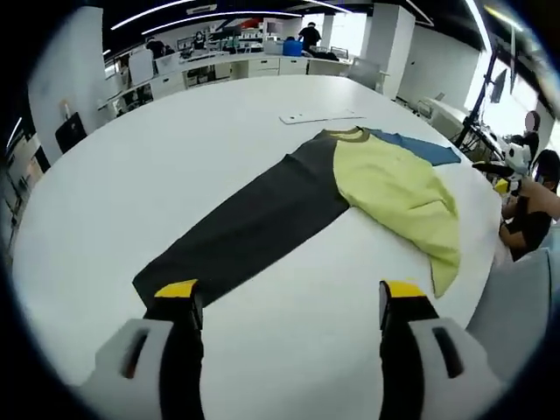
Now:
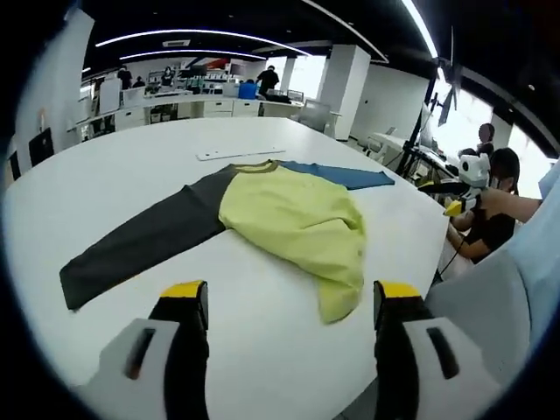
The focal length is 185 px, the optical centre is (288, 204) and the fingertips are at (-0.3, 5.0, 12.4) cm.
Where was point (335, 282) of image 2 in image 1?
[445, 262]
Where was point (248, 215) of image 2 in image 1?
[366, 192]
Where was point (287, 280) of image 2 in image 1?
[410, 259]
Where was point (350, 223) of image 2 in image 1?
[445, 204]
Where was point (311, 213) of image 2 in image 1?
[413, 192]
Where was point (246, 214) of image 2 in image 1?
[364, 191]
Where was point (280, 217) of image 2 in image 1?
[392, 195]
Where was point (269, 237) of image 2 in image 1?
[392, 217]
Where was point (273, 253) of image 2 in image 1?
[398, 233]
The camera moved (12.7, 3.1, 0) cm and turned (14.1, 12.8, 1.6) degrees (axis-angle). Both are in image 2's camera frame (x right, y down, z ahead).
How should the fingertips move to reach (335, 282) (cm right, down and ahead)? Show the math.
Same point in image 1: (445, 262)
Lens distortion: too large to triangulate
Depth by eye ≈ 20.9 cm
Right of the camera ≈ 5.7 cm
Down from the camera ≈ 9.6 cm
Offset = (right, down, depth) - fingertips = (5.7, 9.6, 20.9) - (-0.3, 5.0, 12.4) = (6.0, 4.6, 8.5) cm
Between the fingers? no
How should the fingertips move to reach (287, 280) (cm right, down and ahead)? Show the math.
Same point in image 1: (410, 259)
Lens distortion: too large to triangulate
Depth by eye ≈ 22.3 cm
Right of the camera ≈ -0.2 cm
Down from the camera ≈ 9.7 cm
Offset = (right, down, depth) - fingertips = (-0.2, 9.7, 22.3) - (-0.3, 5.0, 12.4) = (0.1, 4.7, 9.9) cm
Between the fingers? no
